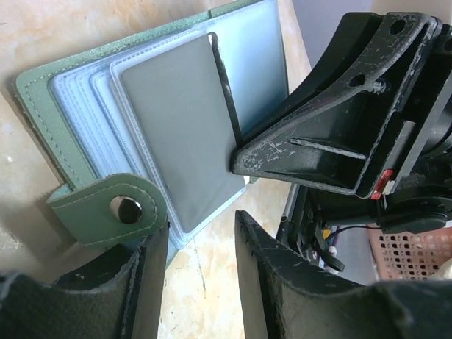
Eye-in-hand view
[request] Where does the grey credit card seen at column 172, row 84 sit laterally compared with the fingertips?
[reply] It comes to 1.3 centimetres left.
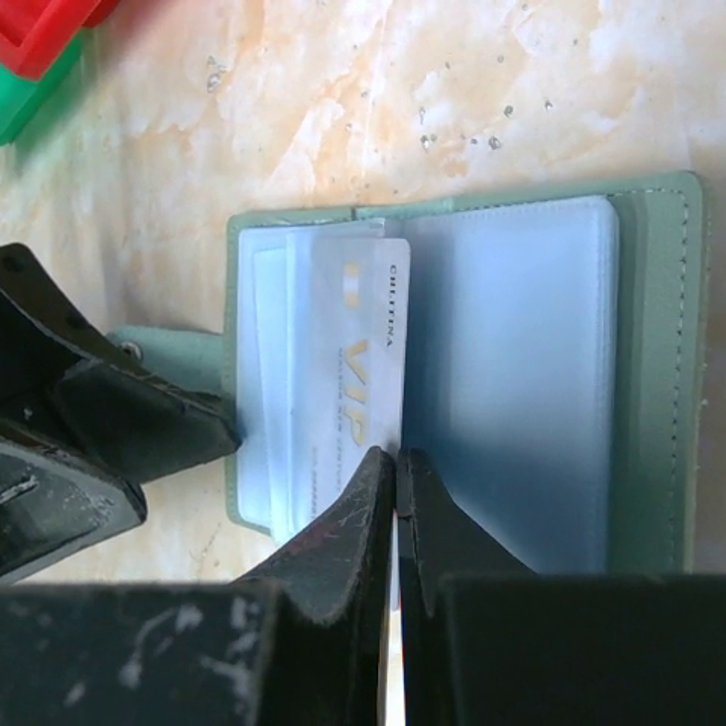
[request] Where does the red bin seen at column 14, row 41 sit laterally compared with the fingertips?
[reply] It comes to 14.7 centimetres left.
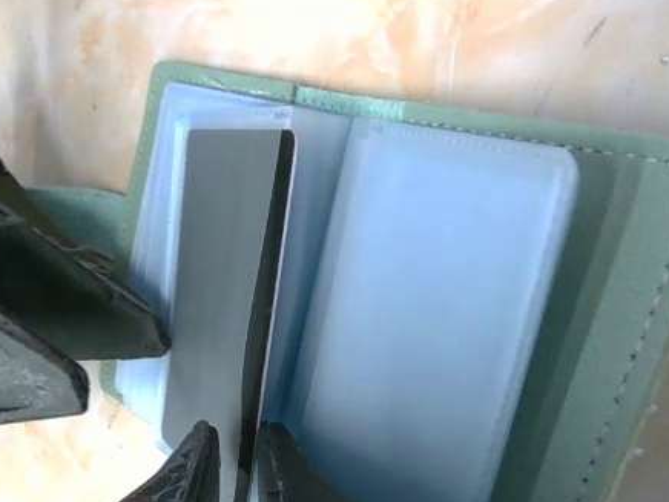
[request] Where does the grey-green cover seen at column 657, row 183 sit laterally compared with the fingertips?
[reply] It comes to 6.4 centimetres right.
